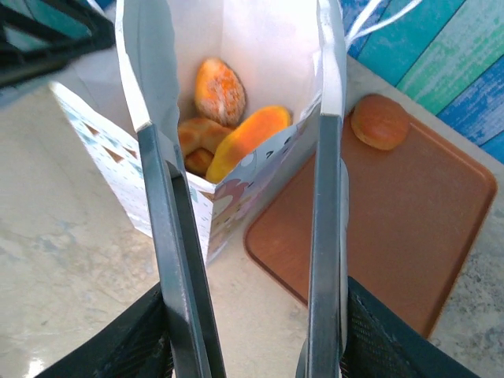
The true width of the bread roll located at <379, 120> is 9.4 centimetres.
In this image, the depth of the brown board located at <422, 196> is roughly 48.5 centimetres.
The actual distance between the brown board located at <422, 196> and the bread roll located at <379, 120> is close to 13.9 centimetres.
